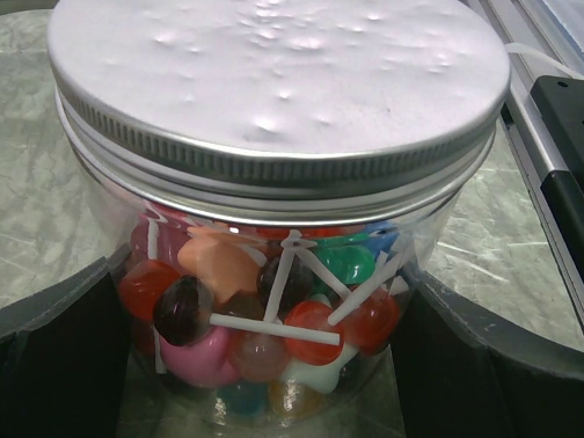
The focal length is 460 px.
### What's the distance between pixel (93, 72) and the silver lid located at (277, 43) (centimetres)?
3.0 cm

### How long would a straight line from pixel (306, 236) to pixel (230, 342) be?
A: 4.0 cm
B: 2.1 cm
A: 4.0 cm

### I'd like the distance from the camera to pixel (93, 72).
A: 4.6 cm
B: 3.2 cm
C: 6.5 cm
C: 6.5 cm

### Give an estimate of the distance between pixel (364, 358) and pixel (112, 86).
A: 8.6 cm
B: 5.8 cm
A: 8.6 cm

